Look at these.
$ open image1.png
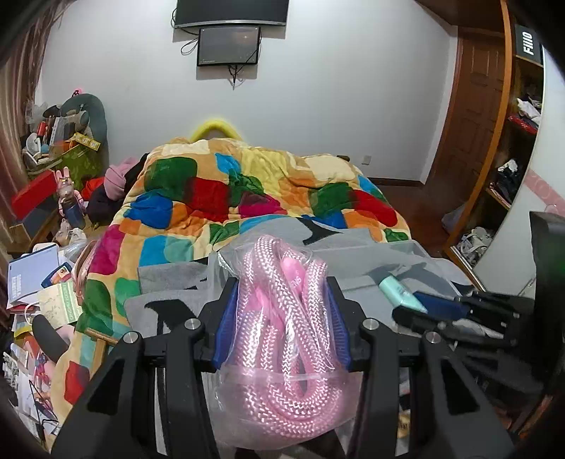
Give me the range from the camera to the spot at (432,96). Approximately 150.4 centimetres.
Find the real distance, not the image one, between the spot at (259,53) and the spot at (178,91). Roughly 61.8 centimetres.
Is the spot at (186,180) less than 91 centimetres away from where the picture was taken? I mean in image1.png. yes
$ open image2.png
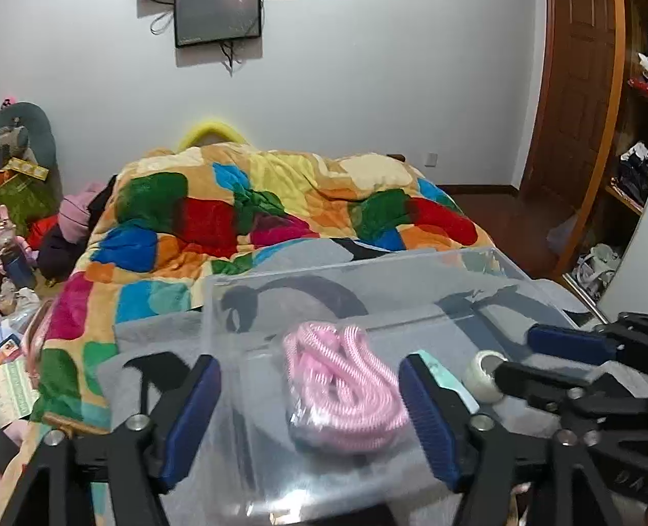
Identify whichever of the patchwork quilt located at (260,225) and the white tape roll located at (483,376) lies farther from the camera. The patchwork quilt is the more distant one.
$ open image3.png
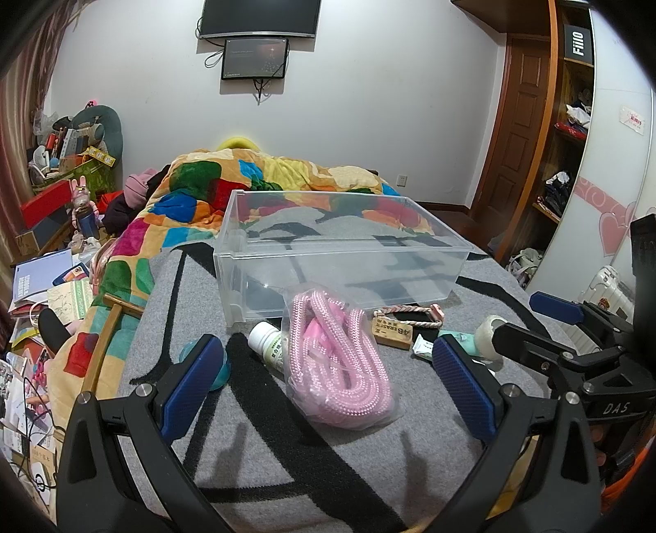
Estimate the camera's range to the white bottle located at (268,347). 17.5 centimetres or so.
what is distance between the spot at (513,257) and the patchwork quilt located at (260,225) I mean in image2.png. 144.5 centimetres or so.
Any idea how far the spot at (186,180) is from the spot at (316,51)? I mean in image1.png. Estimated: 140.1 centimetres.
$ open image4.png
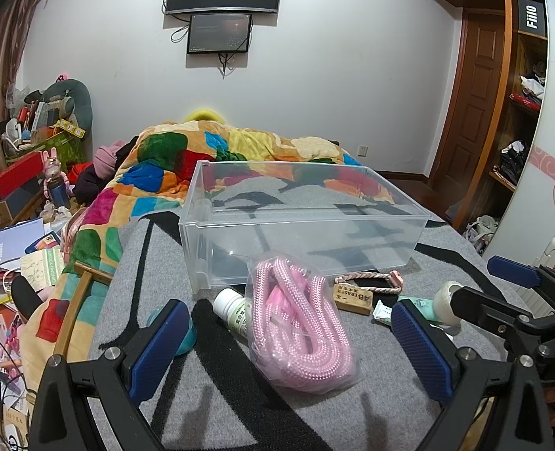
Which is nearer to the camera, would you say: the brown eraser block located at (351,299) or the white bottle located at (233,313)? The white bottle is closer.
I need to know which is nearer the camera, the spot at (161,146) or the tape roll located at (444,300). The tape roll located at (444,300), by the look of it.
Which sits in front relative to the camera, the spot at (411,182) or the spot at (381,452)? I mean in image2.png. The spot at (381,452).
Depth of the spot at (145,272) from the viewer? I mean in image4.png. It's roughly 22.8 centimetres from the lens.
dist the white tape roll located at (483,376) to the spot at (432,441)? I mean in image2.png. Just about 16.1 centimetres.
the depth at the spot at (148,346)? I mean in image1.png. Estimated at 6.3 centimetres.
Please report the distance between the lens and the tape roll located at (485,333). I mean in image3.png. Roughly 19.2 centimetres from the viewpoint.
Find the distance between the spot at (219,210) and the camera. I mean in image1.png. Roughly 61.8 centimetres from the viewpoint.
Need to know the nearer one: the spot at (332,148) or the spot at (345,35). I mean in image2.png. I'd say the spot at (345,35).
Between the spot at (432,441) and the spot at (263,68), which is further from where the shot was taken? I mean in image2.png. The spot at (263,68) is further.
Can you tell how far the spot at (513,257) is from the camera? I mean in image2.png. 150.8 centimetres from the camera.
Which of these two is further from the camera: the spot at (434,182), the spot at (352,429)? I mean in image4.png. The spot at (434,182) is the farther one.
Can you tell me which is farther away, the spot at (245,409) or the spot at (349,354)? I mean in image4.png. The spot at (349,354) is the farther one.
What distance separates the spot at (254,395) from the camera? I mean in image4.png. Roughly 13.8 centimetres from the viewpoint.
